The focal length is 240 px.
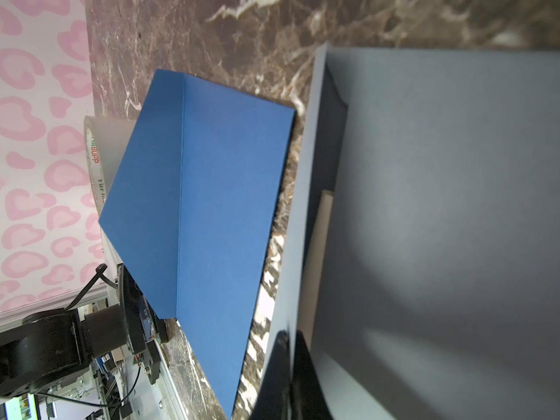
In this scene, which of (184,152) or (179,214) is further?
(179,214)

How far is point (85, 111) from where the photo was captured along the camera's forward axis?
1.575 feet

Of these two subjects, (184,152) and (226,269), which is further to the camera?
(184,152)

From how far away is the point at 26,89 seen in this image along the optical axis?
418 mm

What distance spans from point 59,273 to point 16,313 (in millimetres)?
118

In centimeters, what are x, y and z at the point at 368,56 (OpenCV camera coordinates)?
(2.7, -4.4, 7.2)

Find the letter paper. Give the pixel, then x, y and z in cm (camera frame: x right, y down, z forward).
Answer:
(319,254), at (1.5, 1.6, 9.1)

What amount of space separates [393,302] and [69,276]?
830 millimetres

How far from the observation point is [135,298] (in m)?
0.291

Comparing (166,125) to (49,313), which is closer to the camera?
(166,125)

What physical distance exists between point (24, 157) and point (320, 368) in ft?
2.104

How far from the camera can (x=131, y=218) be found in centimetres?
19.0

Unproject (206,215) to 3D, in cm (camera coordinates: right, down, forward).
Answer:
(-5.1, 0.4, 16.6)

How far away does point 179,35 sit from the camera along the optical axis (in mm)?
162

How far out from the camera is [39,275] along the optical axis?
1.942 feet

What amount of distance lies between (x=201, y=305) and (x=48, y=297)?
0.709 m

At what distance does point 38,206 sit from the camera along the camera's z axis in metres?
0.517

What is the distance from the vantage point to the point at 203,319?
19.8 centimetres
